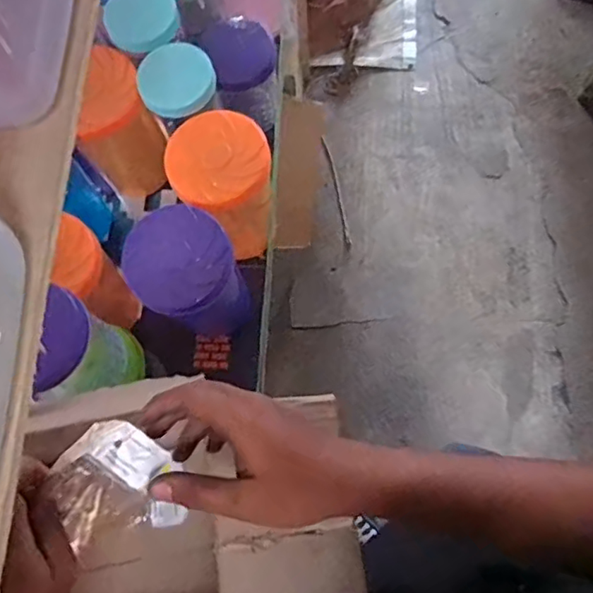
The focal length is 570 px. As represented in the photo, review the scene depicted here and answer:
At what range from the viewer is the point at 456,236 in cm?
147.6

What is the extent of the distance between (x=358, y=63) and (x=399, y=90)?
0.479 ft

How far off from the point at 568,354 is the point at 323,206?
0.72 m

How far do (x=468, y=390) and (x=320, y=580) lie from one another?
106.8 cm

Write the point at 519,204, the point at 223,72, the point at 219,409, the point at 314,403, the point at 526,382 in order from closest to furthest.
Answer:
the point at 219,409
the point at 314,403
the point at 223,72
the point at 526,382
the point at 519,204

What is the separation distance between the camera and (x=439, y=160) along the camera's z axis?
1557 millimetres

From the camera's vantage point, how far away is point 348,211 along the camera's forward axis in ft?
4.99

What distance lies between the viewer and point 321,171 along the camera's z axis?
155.0 cm

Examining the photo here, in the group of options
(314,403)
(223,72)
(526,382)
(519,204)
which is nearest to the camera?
(314,403)

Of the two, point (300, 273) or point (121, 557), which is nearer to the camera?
point (121, 557)

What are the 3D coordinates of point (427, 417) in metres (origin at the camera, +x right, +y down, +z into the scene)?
(0.324, 0.300, 1.404)

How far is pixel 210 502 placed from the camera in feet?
1.16

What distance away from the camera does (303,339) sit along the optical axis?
4.763ft

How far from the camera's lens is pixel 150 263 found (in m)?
0.61

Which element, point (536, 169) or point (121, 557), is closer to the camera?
point (121, 557)

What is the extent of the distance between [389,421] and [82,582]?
1.00 metres

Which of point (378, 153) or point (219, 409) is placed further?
point (378, 153)

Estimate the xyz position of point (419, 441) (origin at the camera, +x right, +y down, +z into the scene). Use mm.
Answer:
(304, 358, 1397)

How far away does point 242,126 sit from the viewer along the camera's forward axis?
2.137 feet

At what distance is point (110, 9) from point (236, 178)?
0.27m

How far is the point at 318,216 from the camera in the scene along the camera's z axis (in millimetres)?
1523

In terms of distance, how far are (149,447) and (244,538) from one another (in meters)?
0.11

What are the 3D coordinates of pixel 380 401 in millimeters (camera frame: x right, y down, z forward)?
(213, 265, 1430)
